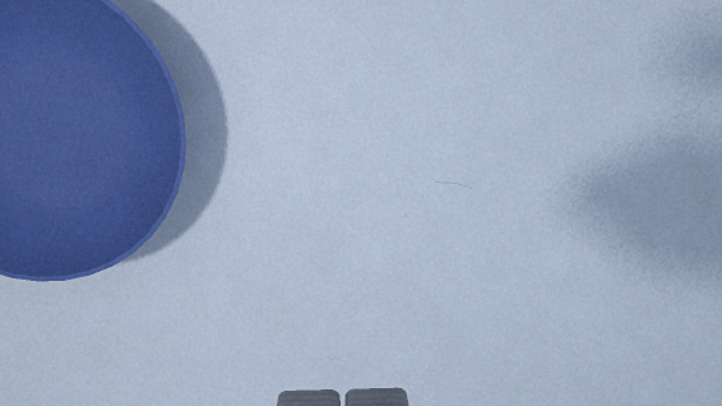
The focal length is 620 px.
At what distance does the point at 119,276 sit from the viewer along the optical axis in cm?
40.2

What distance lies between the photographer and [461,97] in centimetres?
37.8

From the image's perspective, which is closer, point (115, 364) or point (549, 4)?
point (549, 4)

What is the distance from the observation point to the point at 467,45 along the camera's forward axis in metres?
0.370

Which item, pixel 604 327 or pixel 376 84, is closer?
pixel 376 84

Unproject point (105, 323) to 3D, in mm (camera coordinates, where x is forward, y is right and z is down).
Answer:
(411, -171, 81)

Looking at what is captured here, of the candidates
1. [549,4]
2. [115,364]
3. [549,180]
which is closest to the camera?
[549,4]

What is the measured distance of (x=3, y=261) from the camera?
36.3 centimetres

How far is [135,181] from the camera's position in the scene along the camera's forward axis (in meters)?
0.376

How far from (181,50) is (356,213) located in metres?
0.146

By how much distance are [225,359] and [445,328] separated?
0.495ft

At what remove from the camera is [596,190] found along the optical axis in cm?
39.5

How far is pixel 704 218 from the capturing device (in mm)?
401

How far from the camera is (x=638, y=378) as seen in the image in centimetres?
43.0

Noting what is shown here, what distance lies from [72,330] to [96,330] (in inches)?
0.64

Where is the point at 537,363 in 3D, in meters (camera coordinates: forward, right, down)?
(0.425, 0.120, 0.109)

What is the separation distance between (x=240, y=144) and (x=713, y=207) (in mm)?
303

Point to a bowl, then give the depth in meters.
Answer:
[50,125], 0.372 meters
